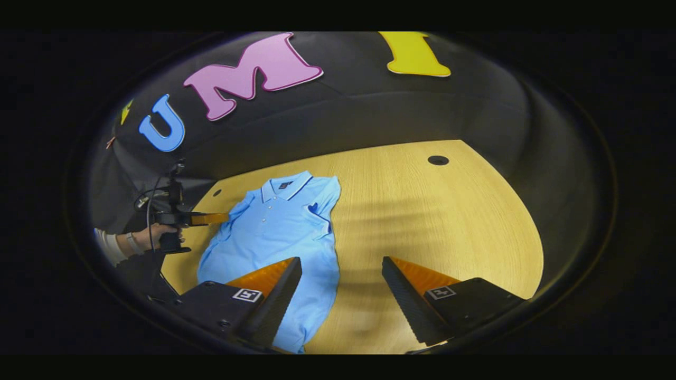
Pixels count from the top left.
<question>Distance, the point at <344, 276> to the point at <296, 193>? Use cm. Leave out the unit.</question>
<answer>27.1</answer>
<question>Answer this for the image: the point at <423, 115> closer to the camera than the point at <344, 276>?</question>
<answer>No.</answer>
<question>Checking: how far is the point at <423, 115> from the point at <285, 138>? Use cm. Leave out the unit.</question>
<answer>46.2</answer>
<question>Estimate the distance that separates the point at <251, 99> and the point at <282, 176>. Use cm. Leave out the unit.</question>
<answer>32.7</answer>
